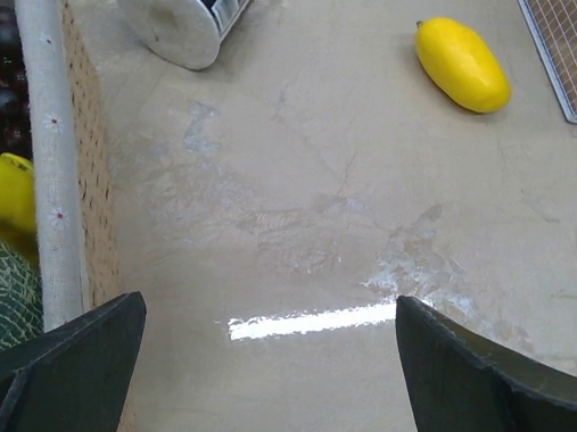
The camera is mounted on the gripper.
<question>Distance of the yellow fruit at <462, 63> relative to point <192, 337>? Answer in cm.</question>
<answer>The distance separating point <192, 337> and the yellow fruit at <462, 63> is roughly 36.5cm.</answer>
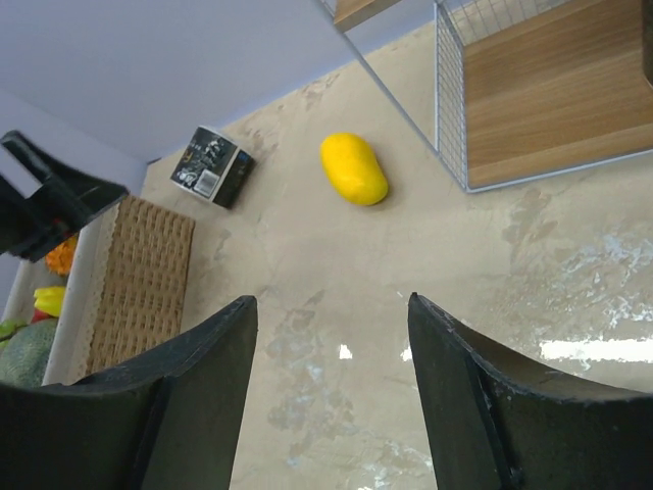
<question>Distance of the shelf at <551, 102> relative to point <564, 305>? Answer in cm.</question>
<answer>The distance separating point <564, 305> and the shelf at <551, 102> is roughly 19.9cm.</answer>
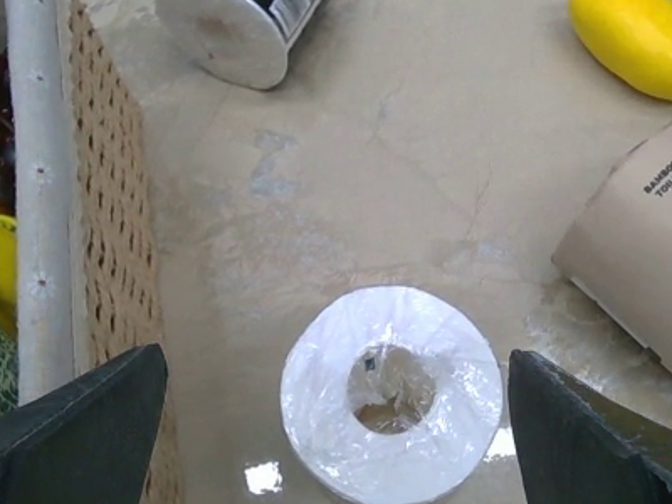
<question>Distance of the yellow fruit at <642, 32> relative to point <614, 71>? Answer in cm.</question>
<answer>The distance separating point <614, 71> and the yellow fruit at <642, 32> is roughly 3.6cm.</answer>
